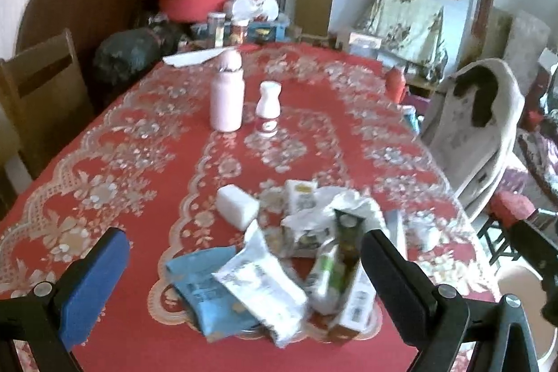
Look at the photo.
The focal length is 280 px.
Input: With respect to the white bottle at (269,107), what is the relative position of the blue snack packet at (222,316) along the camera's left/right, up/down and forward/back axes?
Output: Left by 73 millimetres, down by 262 millimetres, back by 291 millimetres
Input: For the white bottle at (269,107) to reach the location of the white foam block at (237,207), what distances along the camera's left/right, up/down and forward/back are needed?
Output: Left by 59 millimetres, down by 163 millimetres, back by 186 millimetres
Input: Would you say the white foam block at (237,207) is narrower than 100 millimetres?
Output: Yes
